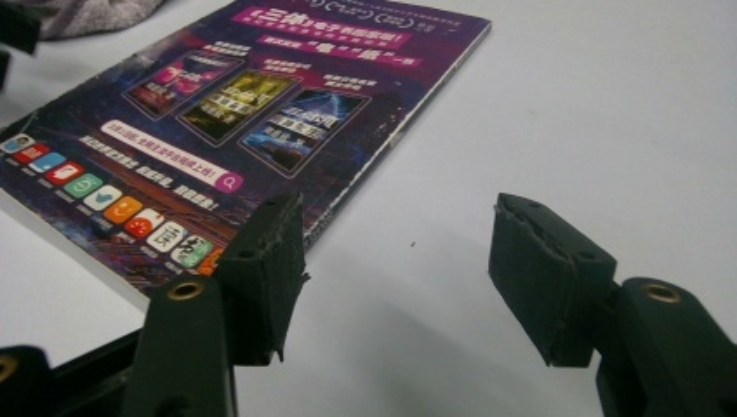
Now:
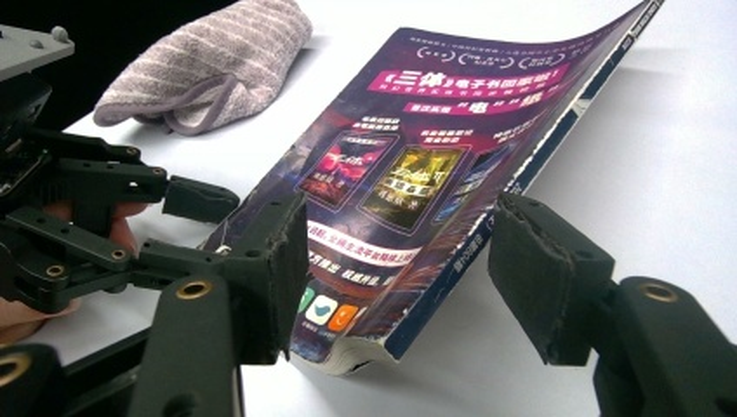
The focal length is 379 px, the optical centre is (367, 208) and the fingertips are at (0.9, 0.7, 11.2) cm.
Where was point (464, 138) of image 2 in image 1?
[300, 70]
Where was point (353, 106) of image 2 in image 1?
[211, 31]
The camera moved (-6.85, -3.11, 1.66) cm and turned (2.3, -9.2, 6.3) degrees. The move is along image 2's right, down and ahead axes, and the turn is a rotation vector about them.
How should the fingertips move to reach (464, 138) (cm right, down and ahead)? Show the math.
Same point in image 1: (300, 70)
Lens distortion: small
With the camera's turn undone = (300, 70) rotated by (-2.3, 9.2, -6.3) degrees = (349, 94)
Parallax in x = 349 - 464 = -115 px
Pixels from centre = 349 - 367 = -18 px
Depth = (focal length · move right - pixels from centre · move ahead) / parallax = (379 · (-6.85) - (-18) · 1.66) / (-115) = (-2596.15 - (-29.88)) / (-115) = -2566.27 / (-115) = 22.3 cm
Right of the camera = (x - centre x) · depth / focal length = (464 - 367) · 22.3 / 379 = 5.7 cm
Down from the camera = (y - centre y) · depth / focal length = (138 - 208) · 22.3 / 379 = -4.1 cm
From the fingertips = (right, down, depth) - fingertips = (5.7, -4.1, 22.3) - (0.9, 0.7, 11.2) = (4.8, -4.8, 11.1) cm
Between the fingers? no
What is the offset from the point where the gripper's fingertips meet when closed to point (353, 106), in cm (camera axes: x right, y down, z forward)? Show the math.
Same point in image 1: (211, 31)
Lens distortion: small
With the camera's turn undone = (211, 31) rotated by (-2.3, 9.2, -6.3) degrees = (264, 72)
Parallax in x = 264 - 353 = -89 px
Pixels from centre = 264 - 367 = -103 px
Depth = (focal length · move right - pixels from centre · move ahead) / parallax = (379 · (-6.85) - (-103) · 1.66) / (-89) = (-2596.15 - (-170.98)) / (-89) = -2425.17 / (-89) = 27.2 cm
Right of the camera = (x - centre x) · depth / focal length = (353 - 367) · 27.2 / 379 = -1.0 cm
Down from the camera = (y - centre y) · depth / focal length = (106 - 208) · 27.2 / 379 = -7.3 cm
From the fingertips = (right, down, depth) - fingertips = (-1.0, -7.3, 27.2) - (0.9, 0.7, 11.2) = (-1.9, -8.0, 16.0) cm
Between the fingers? no
